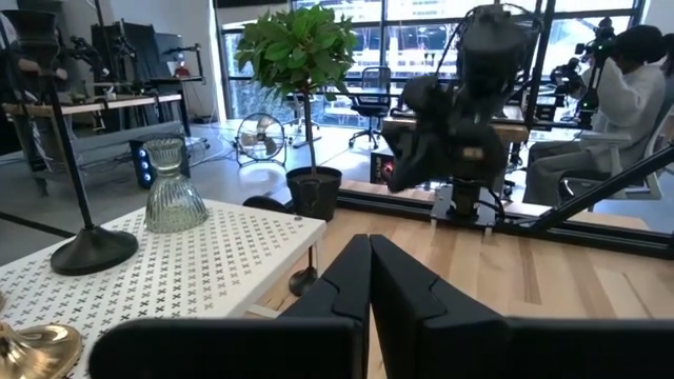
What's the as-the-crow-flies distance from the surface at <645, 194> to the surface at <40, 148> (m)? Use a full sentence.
distance from the surface at <645, 194> to the surface at <40, 148> is roughly 5.01 m
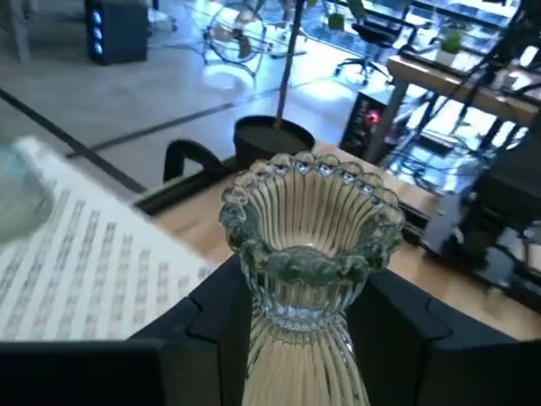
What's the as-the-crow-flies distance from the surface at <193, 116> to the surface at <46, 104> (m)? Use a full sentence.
distance from the surface at <193, 116> to the surface at <46, 104> is roughly 1.01 m
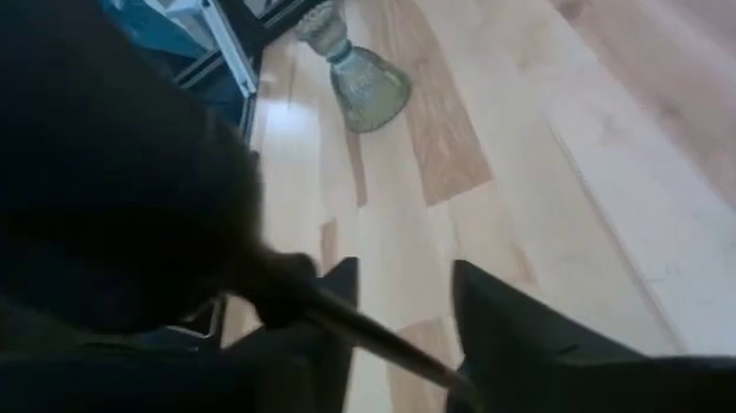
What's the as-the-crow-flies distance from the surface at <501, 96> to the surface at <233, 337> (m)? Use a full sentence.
distance from the surface at <501, 96> to the surface at <233, 337> is roughly 0.27 m
